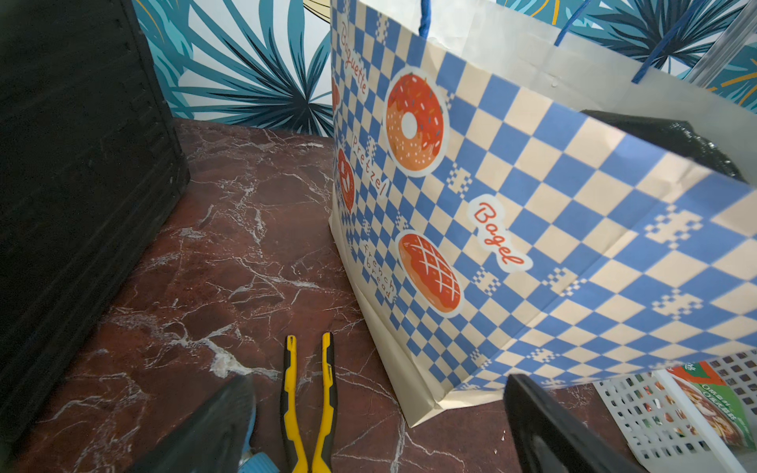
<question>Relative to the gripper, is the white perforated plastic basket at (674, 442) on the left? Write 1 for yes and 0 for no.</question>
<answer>0</answer>
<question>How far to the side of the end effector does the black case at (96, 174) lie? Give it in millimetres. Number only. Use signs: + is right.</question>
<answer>-251</answer>
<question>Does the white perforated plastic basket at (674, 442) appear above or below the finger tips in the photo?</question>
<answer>below</answer>
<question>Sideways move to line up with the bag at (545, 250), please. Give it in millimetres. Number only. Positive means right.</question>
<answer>70</answer>
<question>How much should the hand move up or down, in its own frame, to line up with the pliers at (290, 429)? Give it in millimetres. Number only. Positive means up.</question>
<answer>-157</answer>
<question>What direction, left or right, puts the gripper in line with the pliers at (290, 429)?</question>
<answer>left</answer>
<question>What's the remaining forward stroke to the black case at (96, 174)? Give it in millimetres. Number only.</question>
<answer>171</answer>
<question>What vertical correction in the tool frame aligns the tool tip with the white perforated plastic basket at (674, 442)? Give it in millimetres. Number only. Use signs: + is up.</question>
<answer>-178</answer>
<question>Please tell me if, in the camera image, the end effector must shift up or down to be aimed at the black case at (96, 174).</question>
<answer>up</answer>
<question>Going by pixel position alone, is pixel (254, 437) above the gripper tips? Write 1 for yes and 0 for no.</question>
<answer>0</answer>
